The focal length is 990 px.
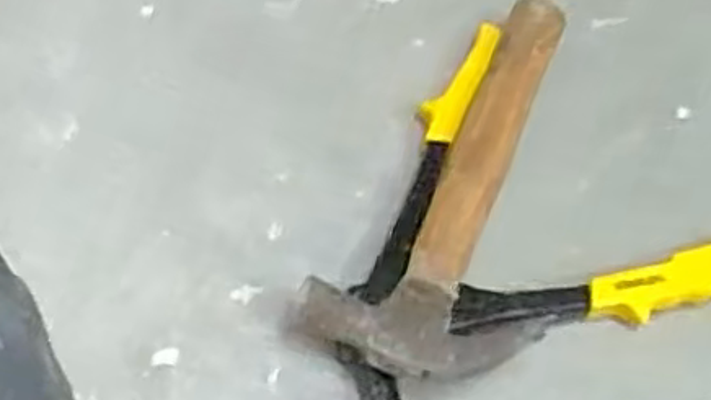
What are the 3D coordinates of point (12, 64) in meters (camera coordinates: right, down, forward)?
(-0.238, -0.094, 0.659)

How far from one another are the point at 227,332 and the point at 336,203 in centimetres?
10.8

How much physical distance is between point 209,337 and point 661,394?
25.5 cm

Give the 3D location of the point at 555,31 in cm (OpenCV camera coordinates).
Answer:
(12.5, -10.8, 65.4)

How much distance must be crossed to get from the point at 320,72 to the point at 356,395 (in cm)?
22.6

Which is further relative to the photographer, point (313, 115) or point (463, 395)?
point (313, 115)

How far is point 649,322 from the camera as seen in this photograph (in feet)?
1.978

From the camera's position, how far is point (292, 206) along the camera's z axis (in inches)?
24.66

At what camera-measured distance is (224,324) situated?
1.920 feet

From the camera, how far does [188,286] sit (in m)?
0.593

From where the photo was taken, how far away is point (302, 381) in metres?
0.572

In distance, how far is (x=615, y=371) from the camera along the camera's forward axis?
59.1cm

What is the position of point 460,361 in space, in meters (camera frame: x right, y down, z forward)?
(0.053, 0.084, 0.533)

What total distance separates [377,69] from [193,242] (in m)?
0.176

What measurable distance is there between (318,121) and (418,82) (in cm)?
7.4

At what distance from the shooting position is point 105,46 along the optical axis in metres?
0.676

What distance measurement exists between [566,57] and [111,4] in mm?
318

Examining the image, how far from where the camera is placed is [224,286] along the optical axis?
59.6 centimetres

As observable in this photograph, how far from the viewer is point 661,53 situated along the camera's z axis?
70.5 cm
